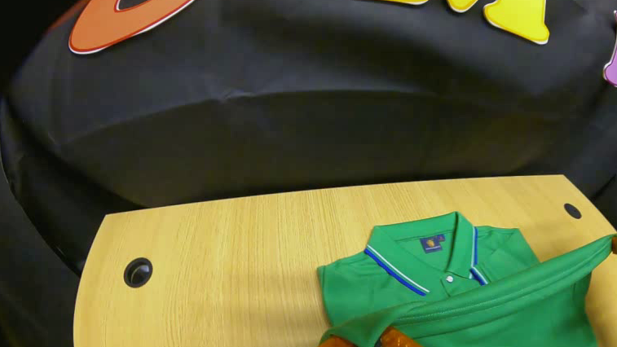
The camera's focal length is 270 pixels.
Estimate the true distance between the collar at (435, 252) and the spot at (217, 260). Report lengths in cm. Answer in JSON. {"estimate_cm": 28.5}
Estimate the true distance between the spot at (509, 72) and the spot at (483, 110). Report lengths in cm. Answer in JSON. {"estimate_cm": 8.8}
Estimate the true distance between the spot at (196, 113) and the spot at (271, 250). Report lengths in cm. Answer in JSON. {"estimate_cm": 22.6}
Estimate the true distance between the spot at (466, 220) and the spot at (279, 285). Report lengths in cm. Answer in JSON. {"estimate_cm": 27.9}
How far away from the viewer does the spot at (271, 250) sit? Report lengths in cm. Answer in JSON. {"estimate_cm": 31.6}
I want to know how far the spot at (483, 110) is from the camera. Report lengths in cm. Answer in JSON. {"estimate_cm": 33.7}
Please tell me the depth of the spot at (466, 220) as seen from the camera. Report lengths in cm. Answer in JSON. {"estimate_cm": 32.2}
